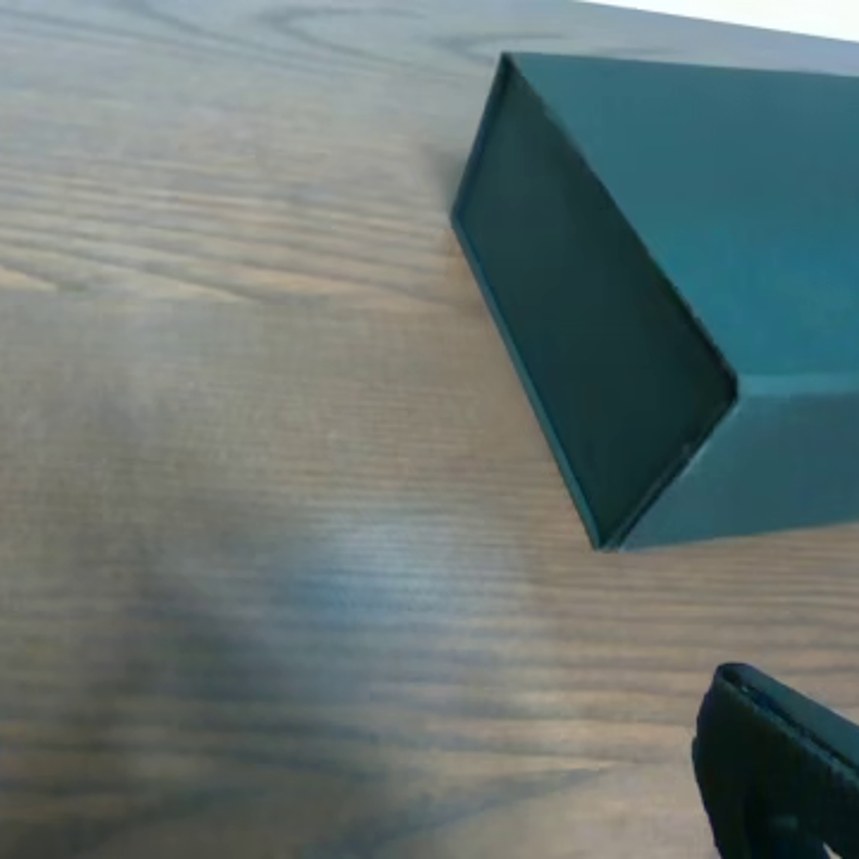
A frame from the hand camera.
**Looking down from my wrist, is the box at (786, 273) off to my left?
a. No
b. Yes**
a. No

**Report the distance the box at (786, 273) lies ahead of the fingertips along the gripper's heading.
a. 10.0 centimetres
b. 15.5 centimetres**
b. 15.5 centimetres

